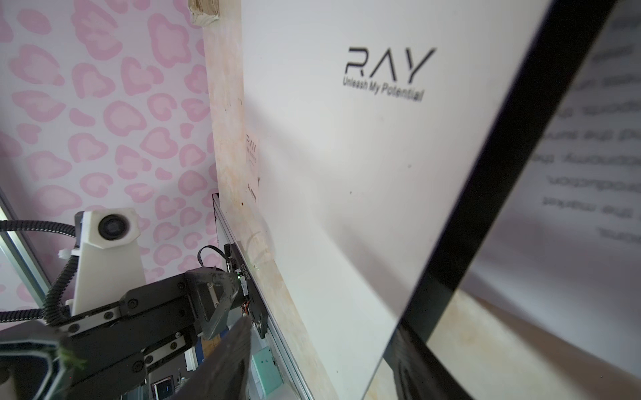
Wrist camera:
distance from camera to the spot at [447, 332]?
4.3 inches

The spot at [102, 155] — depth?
19.7 inches

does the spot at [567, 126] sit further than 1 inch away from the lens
yes

